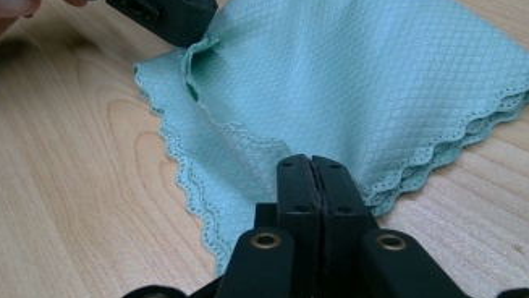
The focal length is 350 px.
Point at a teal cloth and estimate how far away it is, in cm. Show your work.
Pixel: (351, 72)
Opposite edges: (172, 155), (491, 26)
Span in pixels = sqrt((491 - 172)^2 + (155 - 26)^2) = 344 px
True span: about 12.6 cm
Distance = focal length * true span / span in pixels = 350 * 12.6 / 344 = 12.8 cm
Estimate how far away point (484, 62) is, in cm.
11.8
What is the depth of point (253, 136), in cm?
11.9
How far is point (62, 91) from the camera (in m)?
0.18
